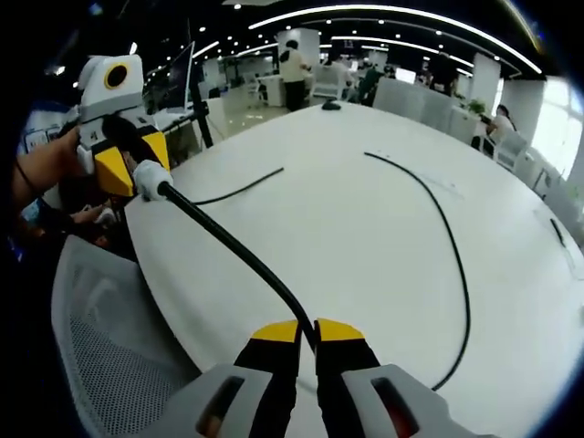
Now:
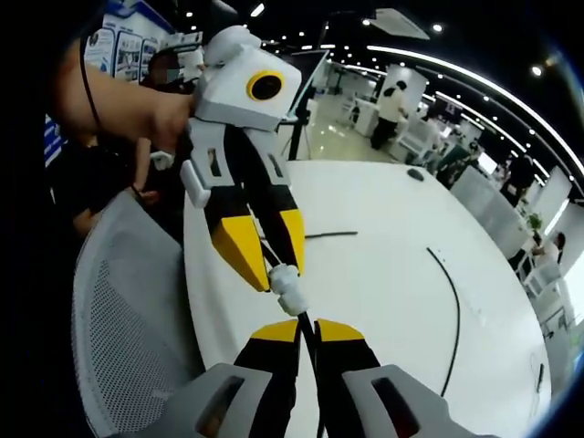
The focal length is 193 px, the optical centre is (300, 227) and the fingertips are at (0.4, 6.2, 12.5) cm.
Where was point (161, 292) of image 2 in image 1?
[136, 315]
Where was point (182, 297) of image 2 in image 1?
[152, 308]
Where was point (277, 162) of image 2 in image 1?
[141, 117]
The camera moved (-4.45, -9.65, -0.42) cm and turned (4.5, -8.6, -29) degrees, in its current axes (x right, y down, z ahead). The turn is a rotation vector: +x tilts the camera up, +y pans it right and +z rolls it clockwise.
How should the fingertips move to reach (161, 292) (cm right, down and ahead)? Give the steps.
In image 1: (136, 315)
Lens distortion: too large to triangulate
Depth by eye ≈ 22.2 cm
Right of the camera ≈ -20.7 cm
Down from the camera ≈ 9.7 cm
Offset = (right, down, depth) - fingertips = (-20.7, 9.7, 22.2) - (0.4, 6.2, 12.5) = (-21.1, 3.5, 9.7) cm
Would closing now pinch that exact spot? no
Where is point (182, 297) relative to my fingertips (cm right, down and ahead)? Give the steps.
In image 1: (152, 308)
Lens distortion: too large to triangulate
Depth by eye ≈ 25.6 cm
Right of the camera ≈ -19.3 cm
Down from the camera ≈ 11.5 cm
Offset = (right, down, depth) - fingertips = (-19.3, 11.5, 25.6) - (0.4, 6.2, 12.5) = (-19.7, 5.3, 13.1) cm
Would closing now pinch that exact spot? no
